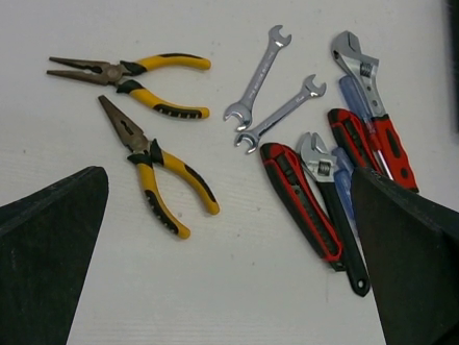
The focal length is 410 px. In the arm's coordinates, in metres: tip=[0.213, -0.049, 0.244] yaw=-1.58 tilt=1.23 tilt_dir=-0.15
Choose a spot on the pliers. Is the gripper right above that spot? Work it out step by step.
Pliers: at (99, 72)
Where the gripper would land: (138, 229)
Gap right in the image: about -0.049 m
Gap up in the image: about 0.153 m
Image right, in the arm's axes = (cos(yaw), sin(yaw)) = (cos(-1.58), sin(-1.58)) = (-0.009, -1.000)
Image up, in the arm's axes = (-sin(yaw), cos(yaw)) = (1.000, -0.009)
Move = gap right * image right + gap up * image up = -0.049 * (-0.009, -1.000) + 0.153 * (1.000, -0.009) = (0.153, 0.048) m
Goal = tip + move = (0.213, -0.049) + (0.153, 0.048) = (0.366, -0.001) m
Length of the move = sqrt(0.153^2 + 0.048^2) = 0.160 m
Lined up (within 0.02 m)? 0.160 >= 0.02, so no
